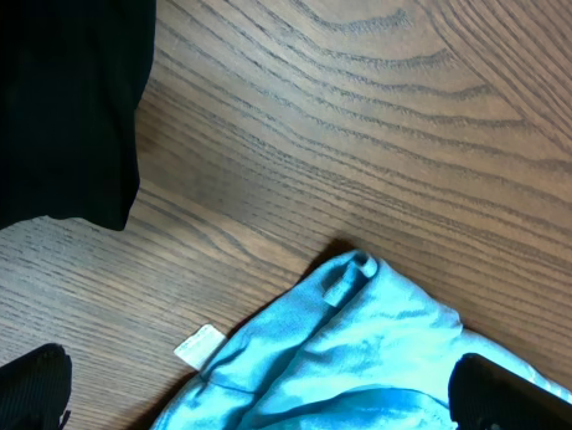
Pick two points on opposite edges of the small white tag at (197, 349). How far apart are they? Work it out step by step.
Actual size ≈ 2.6 cm
Edges: (185, 362), (216, 331)
Size in pixels = sqrt((216 - 185)^2 + (362 - 331)^2) = 44 px
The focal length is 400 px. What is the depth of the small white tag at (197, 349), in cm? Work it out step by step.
Depth = focal length * actual size / size in pixels = 400 * 2.6 / 44 = 23.6 cm
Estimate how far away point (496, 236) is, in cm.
24.2
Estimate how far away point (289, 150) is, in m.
0.192
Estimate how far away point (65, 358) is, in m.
0.096
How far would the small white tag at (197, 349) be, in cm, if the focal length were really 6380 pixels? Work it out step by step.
Depth = focal length * actual size / size in pixels = 6380 * 2.6 / 44 = 377.0 cm
